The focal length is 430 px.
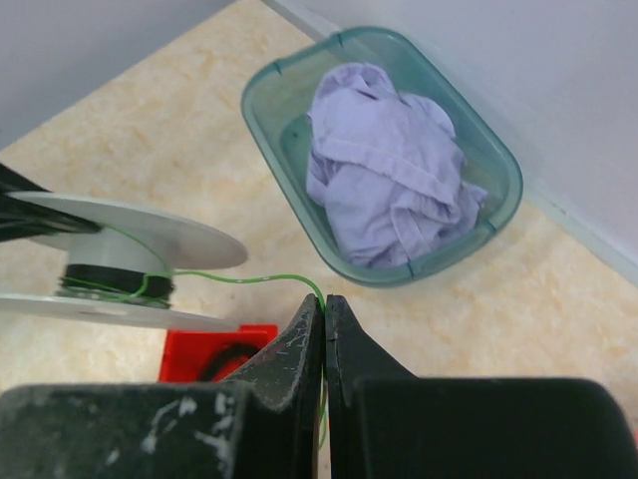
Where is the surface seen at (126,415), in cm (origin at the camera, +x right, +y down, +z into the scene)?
(-1.4, 1.3, 3.2)

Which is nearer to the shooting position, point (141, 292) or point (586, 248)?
point (141, 292)

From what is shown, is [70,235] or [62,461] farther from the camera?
[70,235]

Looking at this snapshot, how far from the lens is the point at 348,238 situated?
1.691ft

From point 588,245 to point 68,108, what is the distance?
82.4 cm

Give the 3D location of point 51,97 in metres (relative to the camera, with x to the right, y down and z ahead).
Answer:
(-0.465, -0.247, 0.767)

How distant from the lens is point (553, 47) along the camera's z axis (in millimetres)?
426

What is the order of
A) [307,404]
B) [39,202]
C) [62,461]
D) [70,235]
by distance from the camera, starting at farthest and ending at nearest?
[70,235], [39,202], [307,404], [62,461]

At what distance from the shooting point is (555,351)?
18.30 inches

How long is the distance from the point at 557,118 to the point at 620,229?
0.157 m

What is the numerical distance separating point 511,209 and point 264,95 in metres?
0.362

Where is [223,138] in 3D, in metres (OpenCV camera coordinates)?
(-0.144, -0.154, 0.666)

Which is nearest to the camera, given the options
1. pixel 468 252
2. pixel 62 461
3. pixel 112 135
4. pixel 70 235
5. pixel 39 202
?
pixel 62 461

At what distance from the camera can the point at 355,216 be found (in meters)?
0.516

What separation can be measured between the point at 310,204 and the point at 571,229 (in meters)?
0.332

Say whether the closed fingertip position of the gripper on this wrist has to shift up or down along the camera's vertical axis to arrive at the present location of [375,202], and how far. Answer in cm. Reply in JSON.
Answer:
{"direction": "up", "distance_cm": 6.5}

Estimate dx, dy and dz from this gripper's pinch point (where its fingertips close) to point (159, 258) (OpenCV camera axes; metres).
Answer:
(-0.126, -0.006, 0.189)

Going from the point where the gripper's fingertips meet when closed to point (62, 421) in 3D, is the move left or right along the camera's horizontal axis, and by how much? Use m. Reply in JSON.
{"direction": "left", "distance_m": 0.022}

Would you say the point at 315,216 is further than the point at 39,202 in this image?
Yes

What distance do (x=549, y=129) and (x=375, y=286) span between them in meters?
0.284

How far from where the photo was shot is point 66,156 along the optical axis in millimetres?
697

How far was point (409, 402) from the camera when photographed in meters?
0.032

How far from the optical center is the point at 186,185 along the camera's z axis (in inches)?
25.08

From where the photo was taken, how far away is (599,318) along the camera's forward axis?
0.472 meters

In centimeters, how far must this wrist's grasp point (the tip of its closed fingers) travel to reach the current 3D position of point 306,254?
41.2

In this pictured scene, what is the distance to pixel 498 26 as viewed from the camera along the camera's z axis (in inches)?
18.27

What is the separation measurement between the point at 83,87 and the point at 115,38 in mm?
105
